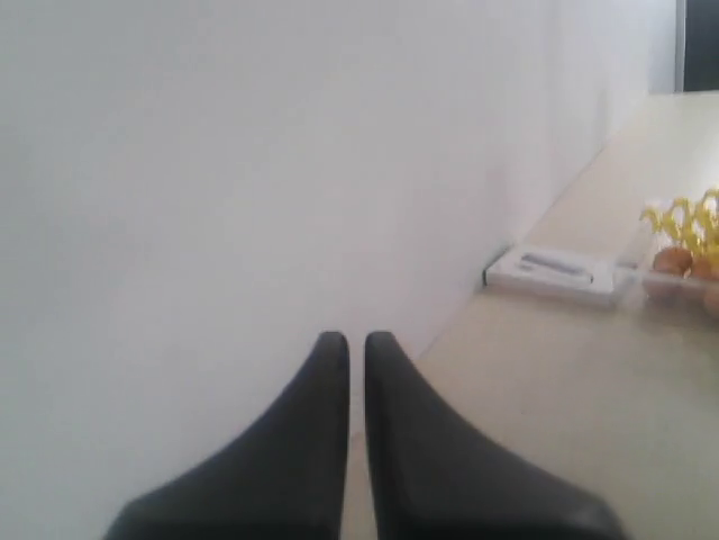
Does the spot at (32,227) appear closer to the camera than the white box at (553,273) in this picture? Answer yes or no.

Yes.

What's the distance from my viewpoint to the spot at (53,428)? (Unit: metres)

Somewhere near 0.324 m.

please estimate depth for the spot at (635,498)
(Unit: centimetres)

Somewhere near 47.6 cm.

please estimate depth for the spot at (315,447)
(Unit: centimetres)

That's 7.0 cm.

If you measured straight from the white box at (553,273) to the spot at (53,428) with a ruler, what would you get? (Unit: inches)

24.6 in

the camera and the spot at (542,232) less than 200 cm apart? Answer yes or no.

Yes.

